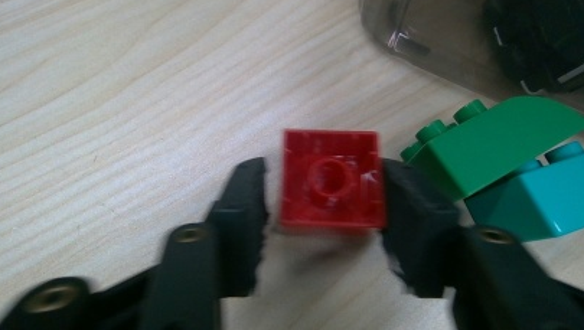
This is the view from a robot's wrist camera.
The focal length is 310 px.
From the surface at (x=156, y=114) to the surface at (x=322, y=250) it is nine centimetres.
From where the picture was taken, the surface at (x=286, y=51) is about fourteen centimetres away.
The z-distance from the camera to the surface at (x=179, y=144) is thirteen centimetres.
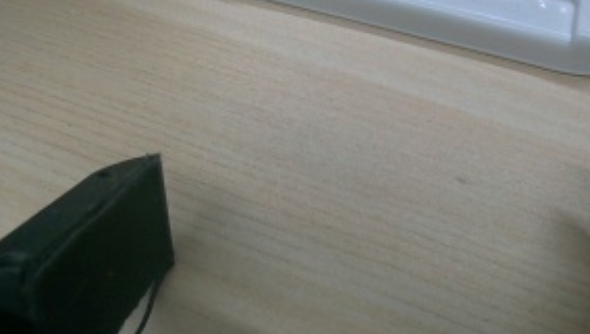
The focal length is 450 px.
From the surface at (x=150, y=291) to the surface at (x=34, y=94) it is six centimetres.
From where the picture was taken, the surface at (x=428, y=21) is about eleven centimetres away.
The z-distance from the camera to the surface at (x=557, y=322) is nine centimetres.
